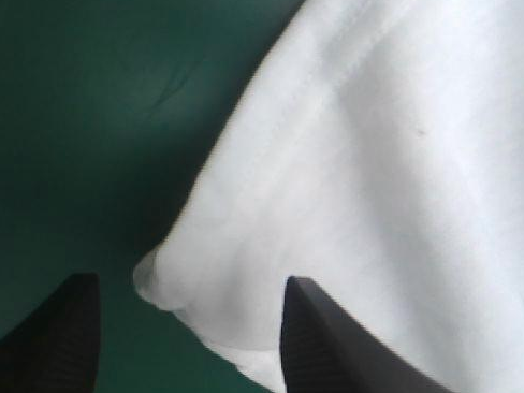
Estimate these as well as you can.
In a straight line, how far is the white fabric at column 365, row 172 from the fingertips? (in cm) 5.6
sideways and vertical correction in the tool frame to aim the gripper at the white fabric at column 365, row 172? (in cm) 4.4 to the right and 2.6 up
